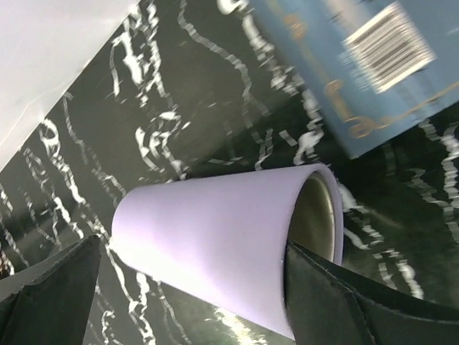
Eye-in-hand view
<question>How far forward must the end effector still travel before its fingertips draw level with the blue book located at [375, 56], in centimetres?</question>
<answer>6.7 centimetres</answer>
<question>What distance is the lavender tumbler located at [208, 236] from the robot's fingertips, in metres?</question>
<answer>0.011 metres</answer>
